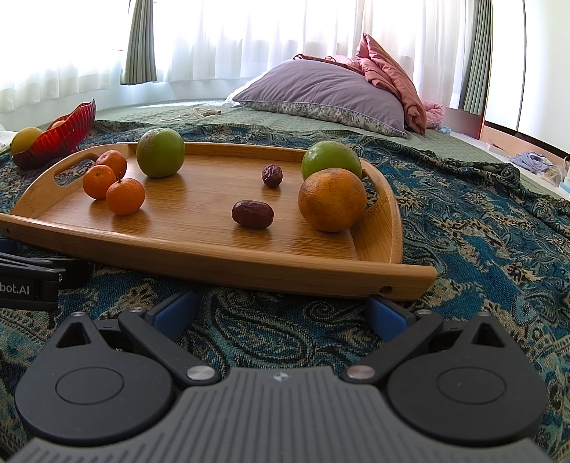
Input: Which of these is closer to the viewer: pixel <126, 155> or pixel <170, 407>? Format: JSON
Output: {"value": "pixel <170, 407>"}
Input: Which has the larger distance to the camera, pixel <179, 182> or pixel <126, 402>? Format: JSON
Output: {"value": "pixel <179, 182>"}
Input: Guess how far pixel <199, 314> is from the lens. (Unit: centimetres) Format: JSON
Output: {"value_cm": 13.8}
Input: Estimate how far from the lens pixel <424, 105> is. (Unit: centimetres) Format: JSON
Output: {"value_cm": 118.6}
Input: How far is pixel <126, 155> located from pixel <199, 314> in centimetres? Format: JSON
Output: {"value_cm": 32.4}
